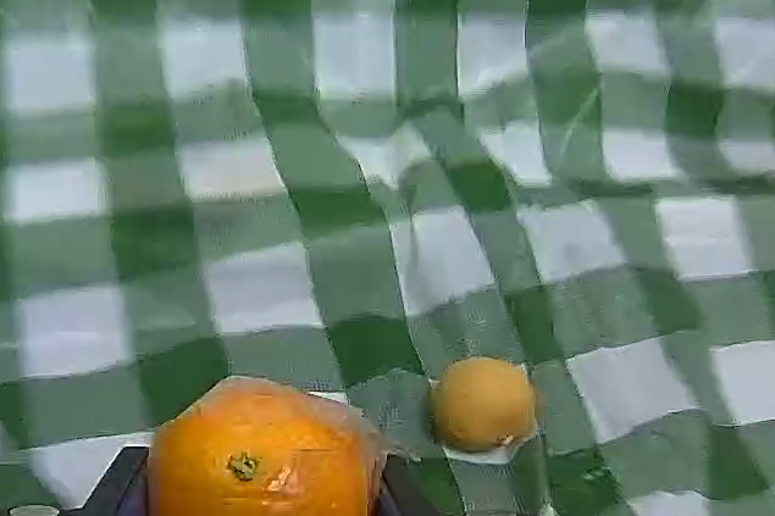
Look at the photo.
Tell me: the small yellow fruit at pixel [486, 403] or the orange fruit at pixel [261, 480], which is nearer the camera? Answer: The orange fruit.
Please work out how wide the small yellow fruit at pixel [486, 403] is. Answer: Approximately 29 mm.
